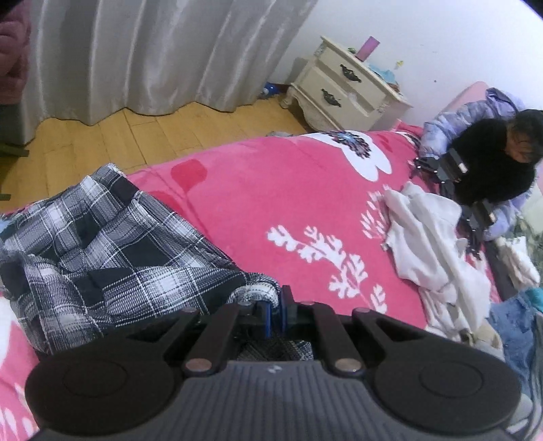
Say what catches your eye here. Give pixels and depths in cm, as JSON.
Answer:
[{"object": "pink floral blanket", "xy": [265, 203], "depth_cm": 29.1}, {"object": "plaid garment", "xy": [112, 237], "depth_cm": 16.2}, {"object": "cream nightstand", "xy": [343, 84], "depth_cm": 117.1}]

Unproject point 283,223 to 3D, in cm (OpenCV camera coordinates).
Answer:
(1.3, -0.6, 28.8)

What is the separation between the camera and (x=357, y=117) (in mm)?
1190

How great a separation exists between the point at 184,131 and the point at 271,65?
0.619m

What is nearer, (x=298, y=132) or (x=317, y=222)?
(x=317, y=222)

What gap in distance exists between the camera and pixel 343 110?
1.229m

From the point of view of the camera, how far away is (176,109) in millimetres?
1042

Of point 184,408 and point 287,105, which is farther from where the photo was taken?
point 287,105

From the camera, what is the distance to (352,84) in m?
1.134

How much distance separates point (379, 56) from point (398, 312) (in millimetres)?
1556

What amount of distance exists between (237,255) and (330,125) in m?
1.288

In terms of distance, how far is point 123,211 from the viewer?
0.572 ft

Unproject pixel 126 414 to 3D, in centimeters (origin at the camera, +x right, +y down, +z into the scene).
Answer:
(-3.1, 4.0, 3.6)

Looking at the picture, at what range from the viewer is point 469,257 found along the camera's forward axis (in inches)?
21.89

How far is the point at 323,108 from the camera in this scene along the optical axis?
1303 mm

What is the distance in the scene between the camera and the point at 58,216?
143 mm

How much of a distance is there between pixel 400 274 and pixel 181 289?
30.9 cm

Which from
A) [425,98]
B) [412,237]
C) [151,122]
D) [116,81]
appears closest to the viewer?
[412,237]
